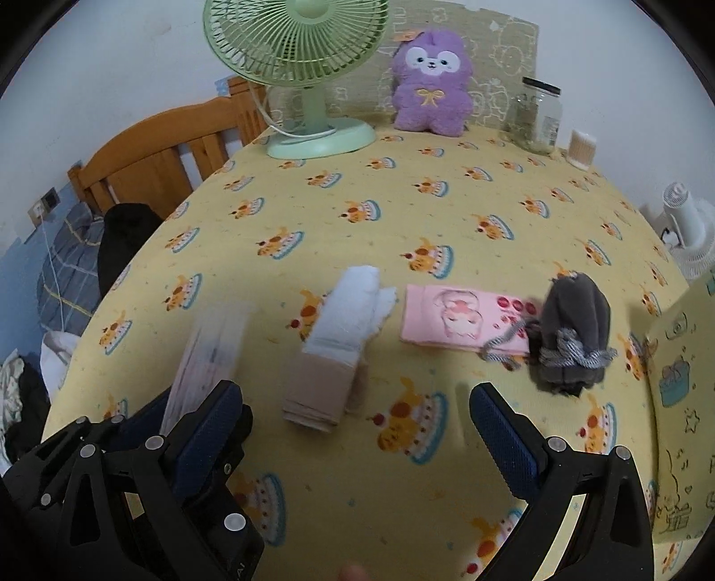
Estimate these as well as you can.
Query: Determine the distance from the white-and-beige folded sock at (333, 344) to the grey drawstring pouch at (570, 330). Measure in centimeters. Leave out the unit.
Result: 11.4
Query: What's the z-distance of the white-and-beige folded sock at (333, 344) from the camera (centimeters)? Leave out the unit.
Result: 13.4
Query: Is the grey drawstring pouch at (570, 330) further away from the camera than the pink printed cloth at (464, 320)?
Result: No
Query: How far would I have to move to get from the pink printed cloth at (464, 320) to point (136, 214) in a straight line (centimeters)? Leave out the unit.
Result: 76.9
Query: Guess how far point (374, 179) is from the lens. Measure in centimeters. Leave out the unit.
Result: 27.1
